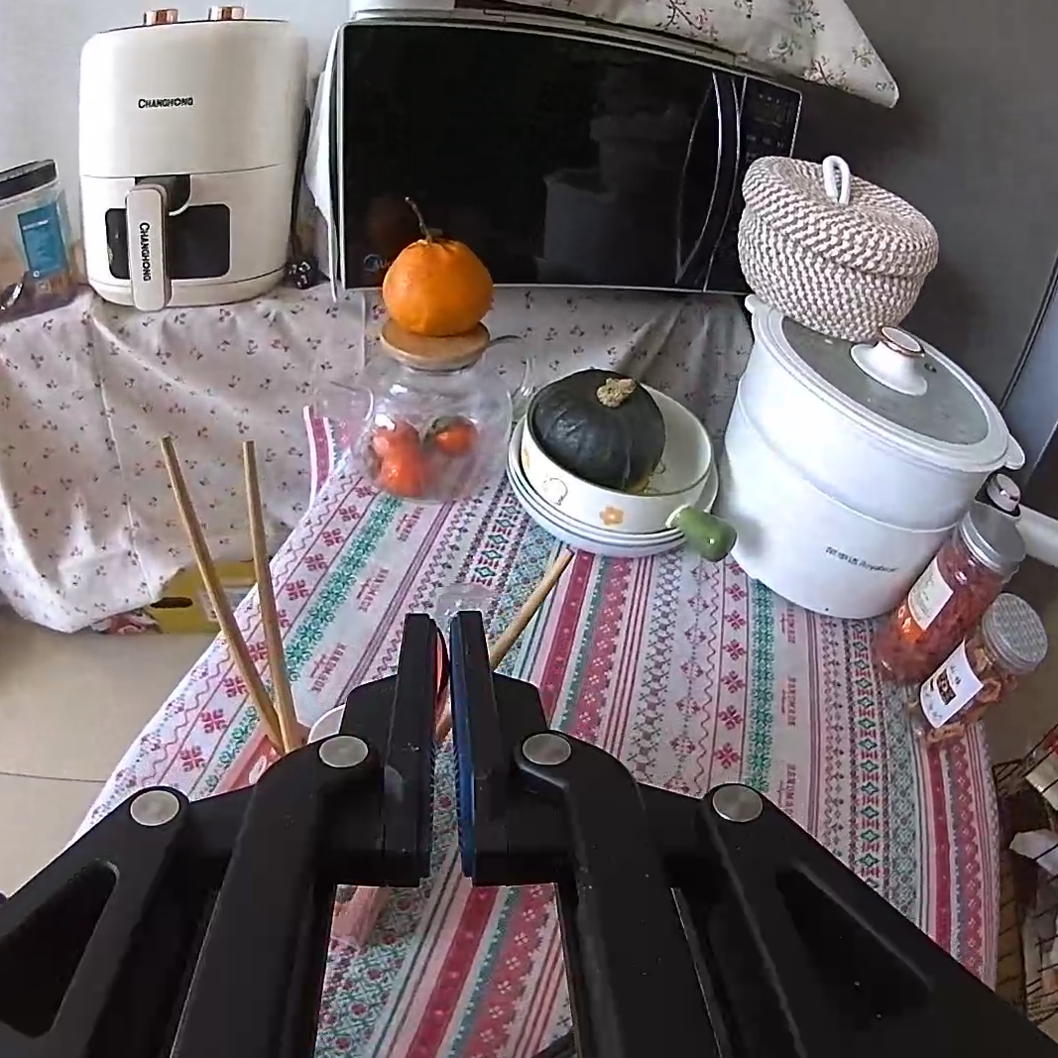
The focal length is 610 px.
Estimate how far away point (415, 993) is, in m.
0.222
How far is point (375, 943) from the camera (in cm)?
24.3
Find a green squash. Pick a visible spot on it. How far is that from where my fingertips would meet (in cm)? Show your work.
Where the fingertips would meet: at (451, 643), depth ≈ 12.9 cm
Green squash: at (599, 424), depth ≈ 42.3 cm
Forward = object depth − fingertip depth = 42.3 − 12.9 = 29.4 cm
Right of the fingertips ≈ 10.7 cm
Down from the fingertips ≈ -7.2 cm
Distance = √(forward² + right² + down²) = √(29.4² + 10.7² + (-7.2)²) = 32.1 cm
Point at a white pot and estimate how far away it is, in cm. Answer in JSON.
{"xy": [858, 451], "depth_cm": 32.3}
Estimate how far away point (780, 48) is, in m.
0.390
